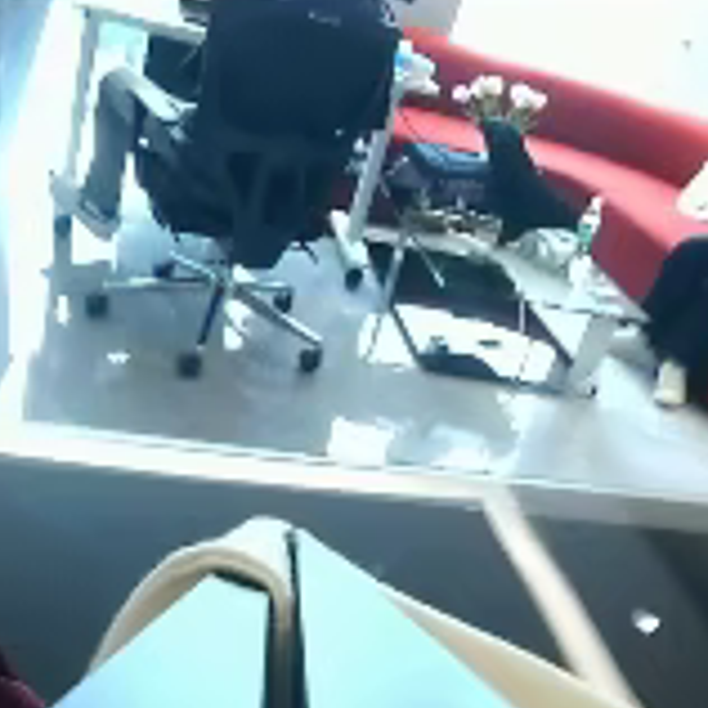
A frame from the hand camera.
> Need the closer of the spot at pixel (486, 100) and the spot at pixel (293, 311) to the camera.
the spot at pixel (293, 311)
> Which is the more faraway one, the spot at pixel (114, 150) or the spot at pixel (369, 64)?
the spot at pixel (114, 150)
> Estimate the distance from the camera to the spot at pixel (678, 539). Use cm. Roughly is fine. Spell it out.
one hundred nineteen centimetres
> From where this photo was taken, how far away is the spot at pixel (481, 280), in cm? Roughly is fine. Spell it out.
two hundred seventy-one centimetres
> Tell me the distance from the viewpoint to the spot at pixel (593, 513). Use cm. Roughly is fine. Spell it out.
one hundred twenty centimetres
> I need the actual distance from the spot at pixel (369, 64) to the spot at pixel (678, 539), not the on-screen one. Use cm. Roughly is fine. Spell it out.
one hundred twenty-seven centimetres
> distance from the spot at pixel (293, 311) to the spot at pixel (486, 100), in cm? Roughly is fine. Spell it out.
one hundred twenty-one centimetres
